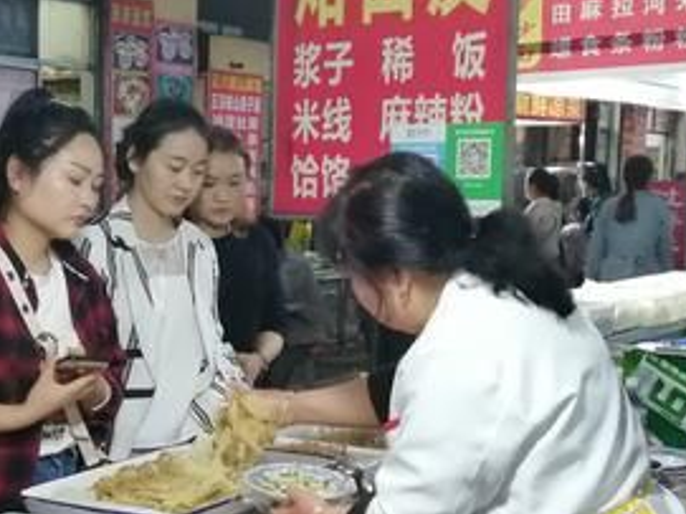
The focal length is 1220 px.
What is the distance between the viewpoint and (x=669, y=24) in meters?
6.83

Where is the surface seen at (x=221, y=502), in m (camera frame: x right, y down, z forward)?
(-0.29, 0.58, 2.84)

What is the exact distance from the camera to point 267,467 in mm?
3177

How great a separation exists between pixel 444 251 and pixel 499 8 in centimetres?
169

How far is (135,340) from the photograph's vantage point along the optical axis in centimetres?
373

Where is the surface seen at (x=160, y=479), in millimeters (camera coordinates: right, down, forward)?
(-444, 543, 2921)

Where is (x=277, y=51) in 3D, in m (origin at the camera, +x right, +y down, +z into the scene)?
(-0.24, -0.73, 4.46)

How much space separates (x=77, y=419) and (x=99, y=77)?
24.8 ft

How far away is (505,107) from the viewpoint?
3.97 metres

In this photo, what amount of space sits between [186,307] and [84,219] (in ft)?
2.13

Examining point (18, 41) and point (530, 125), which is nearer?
point (18, 41)

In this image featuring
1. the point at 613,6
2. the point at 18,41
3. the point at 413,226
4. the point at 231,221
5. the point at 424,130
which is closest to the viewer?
the point at 413,226

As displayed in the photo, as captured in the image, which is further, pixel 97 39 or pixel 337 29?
pixel 97 39

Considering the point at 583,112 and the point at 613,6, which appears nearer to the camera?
the point at 613,6

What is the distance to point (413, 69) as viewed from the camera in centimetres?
415

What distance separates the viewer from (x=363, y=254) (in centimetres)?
245

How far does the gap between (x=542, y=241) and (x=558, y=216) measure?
9.53 metres

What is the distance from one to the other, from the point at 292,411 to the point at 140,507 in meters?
0.89

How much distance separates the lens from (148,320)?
12.3ft

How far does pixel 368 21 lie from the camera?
4275mm

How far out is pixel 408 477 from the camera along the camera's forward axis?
2.19 m

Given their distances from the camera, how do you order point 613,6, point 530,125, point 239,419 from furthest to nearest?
point 530,125
point 613,6
point 239,419

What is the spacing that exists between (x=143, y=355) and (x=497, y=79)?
4.63ft
